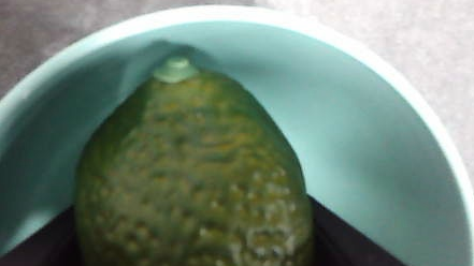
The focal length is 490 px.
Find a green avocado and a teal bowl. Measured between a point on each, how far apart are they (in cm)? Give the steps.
Green avocado: at (194, 212), depth ~ 9.0 cm
Teal bowl: at (377, 154), depth ~ 13.0 cm
Gap in the image plane ~ 4.9 cm
Depth gap = 13.0 - 9.0 = 4.0 cm
Total distance = sqrt(gap in the image plane**2 + depth gap**2) = sqrt(4.9**2 + 4.0**2) = 6.3 cm
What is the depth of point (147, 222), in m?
0.092
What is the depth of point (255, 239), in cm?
8.9
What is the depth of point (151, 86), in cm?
10.3
